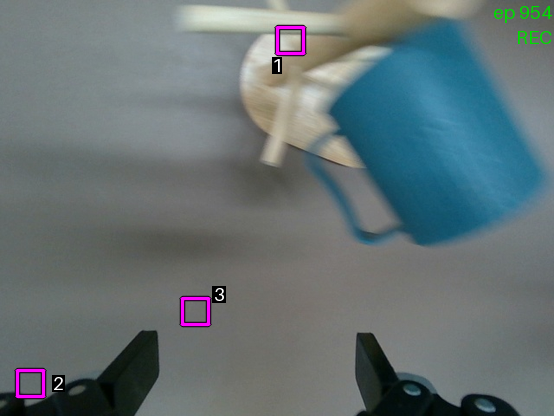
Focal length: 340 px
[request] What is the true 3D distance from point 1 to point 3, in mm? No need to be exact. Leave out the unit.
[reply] 342
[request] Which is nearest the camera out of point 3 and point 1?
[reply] point 1
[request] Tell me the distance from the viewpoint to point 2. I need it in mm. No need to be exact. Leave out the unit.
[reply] 404
